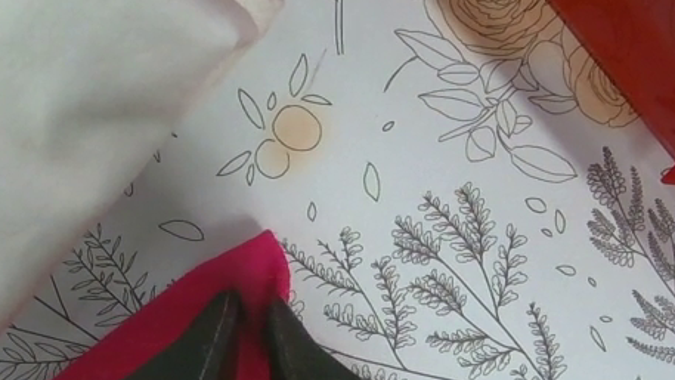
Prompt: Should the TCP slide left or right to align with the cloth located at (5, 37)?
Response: left

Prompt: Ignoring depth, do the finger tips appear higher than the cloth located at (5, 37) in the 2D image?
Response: no

